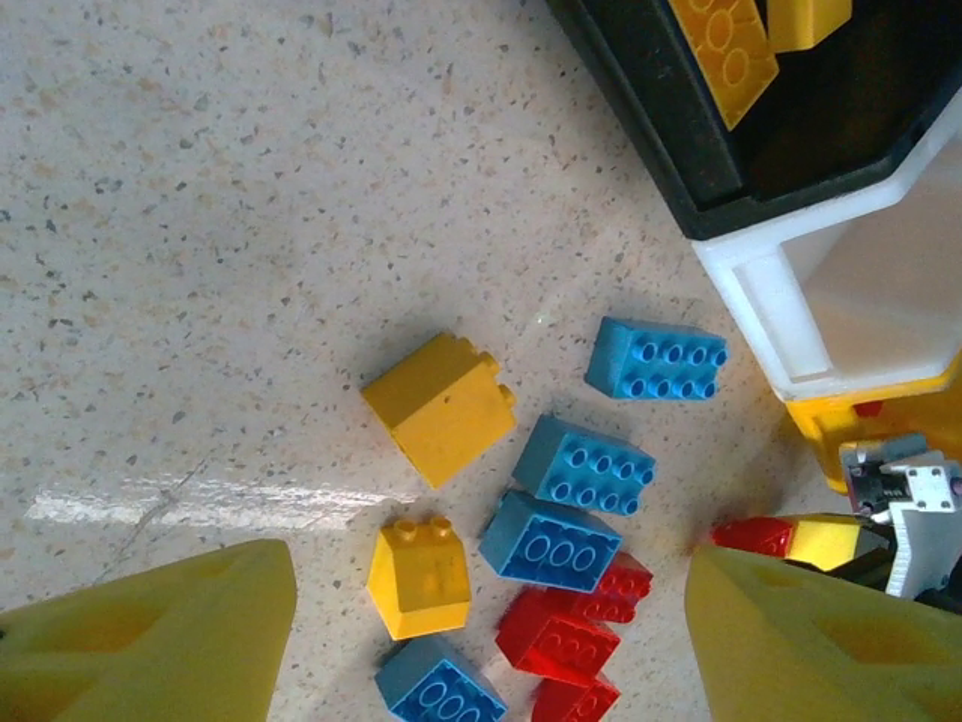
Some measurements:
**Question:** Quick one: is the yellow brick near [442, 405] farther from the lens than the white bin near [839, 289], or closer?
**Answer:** closer

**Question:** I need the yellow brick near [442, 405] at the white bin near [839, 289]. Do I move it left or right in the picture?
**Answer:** right

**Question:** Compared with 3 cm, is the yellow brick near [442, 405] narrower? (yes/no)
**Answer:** no

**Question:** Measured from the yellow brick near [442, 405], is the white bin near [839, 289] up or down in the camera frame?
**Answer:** up

